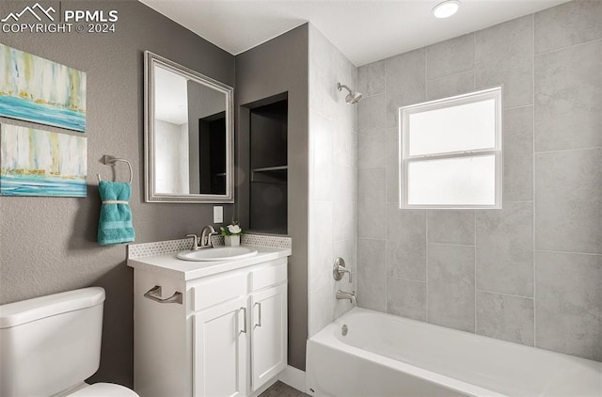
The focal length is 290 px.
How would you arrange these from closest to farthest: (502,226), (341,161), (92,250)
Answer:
(92,250)
(502,226)
(341,161)

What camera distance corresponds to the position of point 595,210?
67.4 inches

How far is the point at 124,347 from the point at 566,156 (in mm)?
2893

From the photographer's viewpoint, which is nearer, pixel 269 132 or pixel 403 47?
pixel 403 47

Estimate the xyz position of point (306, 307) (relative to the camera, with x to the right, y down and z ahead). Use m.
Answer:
(0.04, 0.76, 2.05)

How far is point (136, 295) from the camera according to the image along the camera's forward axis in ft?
5.67

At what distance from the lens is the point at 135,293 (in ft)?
5.69

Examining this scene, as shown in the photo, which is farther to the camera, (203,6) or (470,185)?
(470,185)

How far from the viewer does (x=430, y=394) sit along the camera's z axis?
1.52m

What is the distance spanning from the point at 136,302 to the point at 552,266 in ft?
8.41

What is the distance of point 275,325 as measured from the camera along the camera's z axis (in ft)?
6.60

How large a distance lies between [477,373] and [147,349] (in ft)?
7.02

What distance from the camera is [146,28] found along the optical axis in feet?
6.04

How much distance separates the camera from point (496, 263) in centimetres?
202

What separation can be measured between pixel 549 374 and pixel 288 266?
173 cm

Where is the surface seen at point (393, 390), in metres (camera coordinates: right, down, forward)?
(0.52, 1.08, 1.64)

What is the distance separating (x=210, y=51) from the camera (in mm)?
2262

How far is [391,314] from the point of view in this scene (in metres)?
2.46

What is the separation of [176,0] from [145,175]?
1.10 metres

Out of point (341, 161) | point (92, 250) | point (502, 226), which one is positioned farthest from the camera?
point (341, 161)

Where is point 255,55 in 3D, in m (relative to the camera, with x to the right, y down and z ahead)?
(-0.36, -1.14, 2.34)

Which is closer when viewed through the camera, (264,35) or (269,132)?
(264,35)

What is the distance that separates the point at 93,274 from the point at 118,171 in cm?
58
